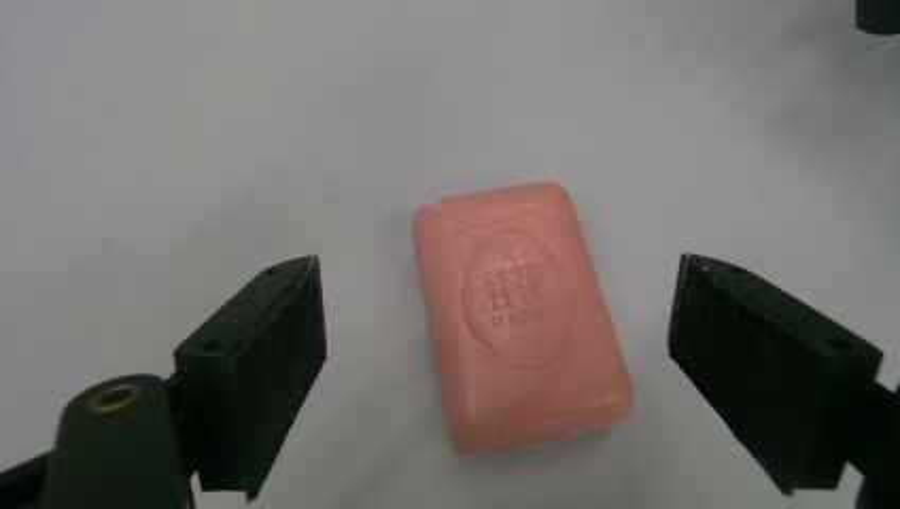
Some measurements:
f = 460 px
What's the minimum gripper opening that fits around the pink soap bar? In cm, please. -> ~5.1 cm
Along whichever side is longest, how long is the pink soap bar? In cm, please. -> ~7.5 cm
